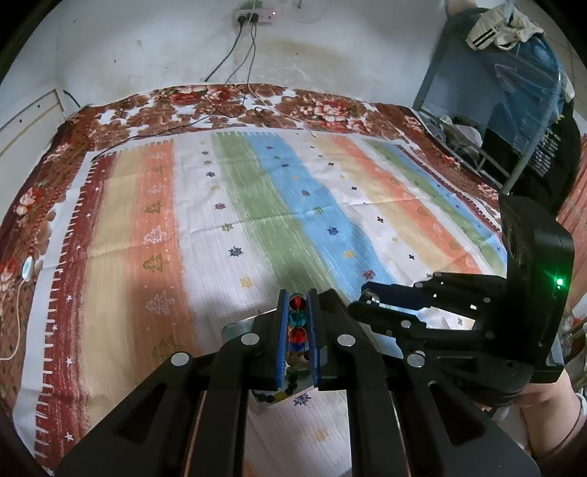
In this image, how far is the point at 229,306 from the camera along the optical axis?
0.285 metres

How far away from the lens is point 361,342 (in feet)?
0.245

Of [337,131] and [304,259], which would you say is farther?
[337,131]

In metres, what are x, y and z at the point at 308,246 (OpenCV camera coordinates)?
(0.019, 0.007, 0.391)

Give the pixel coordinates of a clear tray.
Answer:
[235, 330]

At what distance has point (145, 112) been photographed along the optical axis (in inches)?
24.04

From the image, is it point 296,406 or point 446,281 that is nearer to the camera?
point 446,281

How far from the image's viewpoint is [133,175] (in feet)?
1.366

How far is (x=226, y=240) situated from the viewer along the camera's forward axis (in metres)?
0.361

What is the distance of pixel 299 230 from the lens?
0.415 metres

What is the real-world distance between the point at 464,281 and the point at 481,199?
97.0cm

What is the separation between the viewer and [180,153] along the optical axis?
1.662 feet

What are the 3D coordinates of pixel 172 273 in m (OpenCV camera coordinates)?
(-0.182, 0.046, 0.292)

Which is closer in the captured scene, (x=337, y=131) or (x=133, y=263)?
(x=133, y=263)

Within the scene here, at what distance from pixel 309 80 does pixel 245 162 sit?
0.790 meters

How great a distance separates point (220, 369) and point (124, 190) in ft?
1.641

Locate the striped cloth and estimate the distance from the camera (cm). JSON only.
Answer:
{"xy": [219, 226], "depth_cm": 37.9}

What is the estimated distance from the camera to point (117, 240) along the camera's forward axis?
302 millimetres

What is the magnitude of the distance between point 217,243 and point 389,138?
1.017 m
